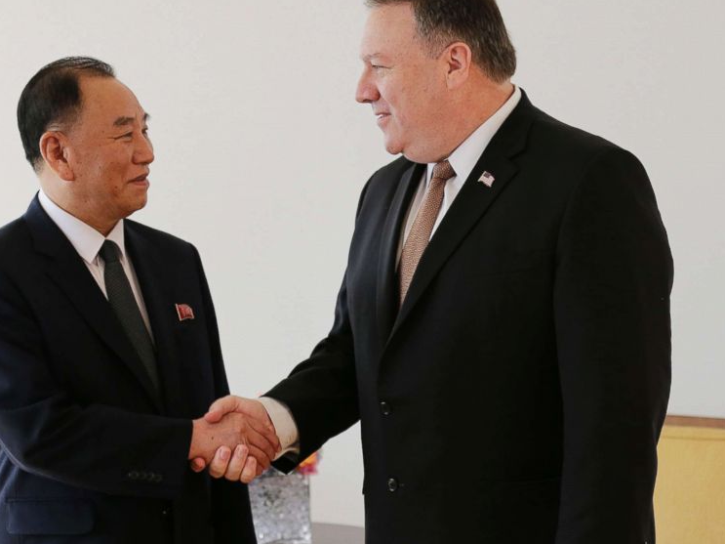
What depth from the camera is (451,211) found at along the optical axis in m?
1.91

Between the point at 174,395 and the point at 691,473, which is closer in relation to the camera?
the point at 174,395

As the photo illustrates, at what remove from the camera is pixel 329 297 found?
3905mm

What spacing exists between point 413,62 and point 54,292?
729 millimetres

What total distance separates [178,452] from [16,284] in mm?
397

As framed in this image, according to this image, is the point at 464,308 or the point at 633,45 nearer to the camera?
the point at 464,308

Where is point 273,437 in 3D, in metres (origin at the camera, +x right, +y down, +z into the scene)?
(-0.17, 0.32, 2.29)

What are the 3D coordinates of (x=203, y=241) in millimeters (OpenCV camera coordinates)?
(-551, -105, 4115)

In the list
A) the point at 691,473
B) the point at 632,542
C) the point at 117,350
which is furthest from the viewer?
the point at 691,473

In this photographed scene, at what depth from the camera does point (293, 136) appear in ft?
12.9

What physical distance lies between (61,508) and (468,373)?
72 centimetres

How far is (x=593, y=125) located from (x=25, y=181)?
7.05ft

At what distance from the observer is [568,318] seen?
1.75 metres

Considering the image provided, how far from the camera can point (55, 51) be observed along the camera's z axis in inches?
170

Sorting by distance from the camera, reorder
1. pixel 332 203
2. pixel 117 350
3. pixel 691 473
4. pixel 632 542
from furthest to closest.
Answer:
pixel 332 203 > pixel 691 473 > pixel 117 350 > pixel 632 542

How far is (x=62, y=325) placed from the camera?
202cm

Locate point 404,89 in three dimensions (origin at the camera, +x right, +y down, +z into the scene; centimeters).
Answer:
(7, -31, 204)

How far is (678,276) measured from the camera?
3.17 metres

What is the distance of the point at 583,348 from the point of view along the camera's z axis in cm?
173

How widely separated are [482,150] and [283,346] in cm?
210

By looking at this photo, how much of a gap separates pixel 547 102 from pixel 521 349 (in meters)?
1.72

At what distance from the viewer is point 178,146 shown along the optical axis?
13.6 ft

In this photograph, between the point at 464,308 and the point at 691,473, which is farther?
the point at 691,473
